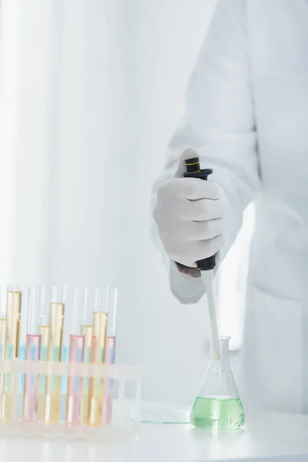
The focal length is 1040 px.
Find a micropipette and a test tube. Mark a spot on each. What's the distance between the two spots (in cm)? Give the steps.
Micropipette: pixel (206, 262), depth ≈ 113.4 cm
Test tube: pixel (98, 359), depth ≈ 103.0 cm
Gap across the image ≈ 14.7 cm
Depth gap = 113.4 - 103.0 = 10.4 cm
Straight-line distance = sqrt(gap across the image^2 + depth gap^2) = sqrt(14.7^2 + 10.4^2) = 18.0 cm
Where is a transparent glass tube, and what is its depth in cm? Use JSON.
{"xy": [54, 354], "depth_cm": 103.6}
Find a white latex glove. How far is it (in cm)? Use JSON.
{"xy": [190, 215], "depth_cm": 118.6}
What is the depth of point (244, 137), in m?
1.461
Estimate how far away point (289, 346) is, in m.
1.387
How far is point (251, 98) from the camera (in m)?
1.485
